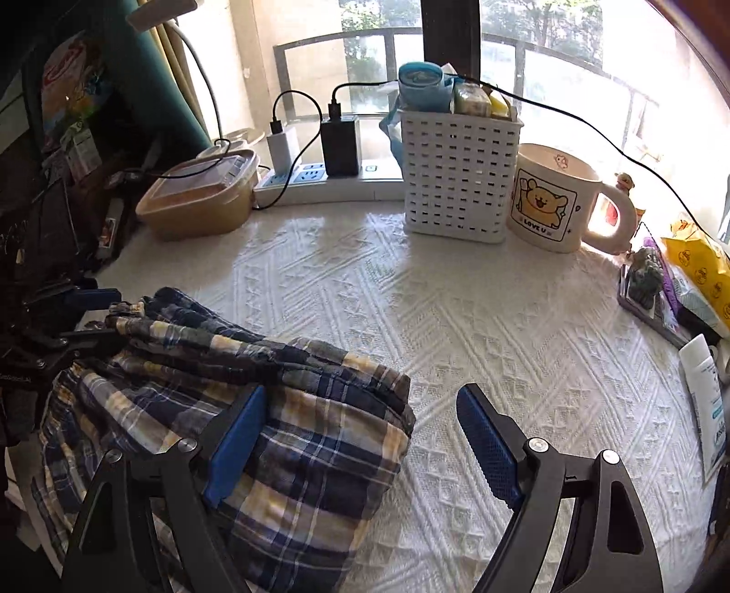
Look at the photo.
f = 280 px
Between point (x=269, y=223) and point (x=554, y=178), what's closest to the camera?
=> Point (x=554, y=178).
For the bear mug at (x=557, y=196) and point (x=148, y=388), how much farther from the camera is the first? (in millimetres)
=> About 50 mm.
I want to know how far point (x=584, y=434) is from the camera. (in millimetres)
=> About 116 mm.
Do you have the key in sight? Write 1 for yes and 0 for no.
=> 0
At which pixel can you see a white basket, and how far away, in millimetres?
=> (x=461, y=174), 193 mm
